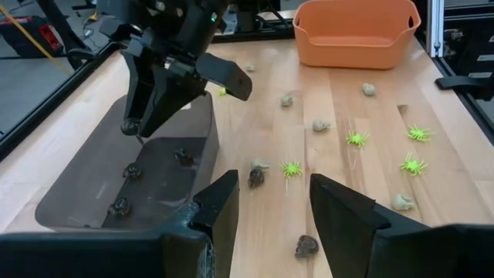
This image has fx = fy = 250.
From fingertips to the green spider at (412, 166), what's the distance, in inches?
10.7
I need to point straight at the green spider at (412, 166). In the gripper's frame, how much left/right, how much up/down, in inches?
7.5 to the right, 3.0 down
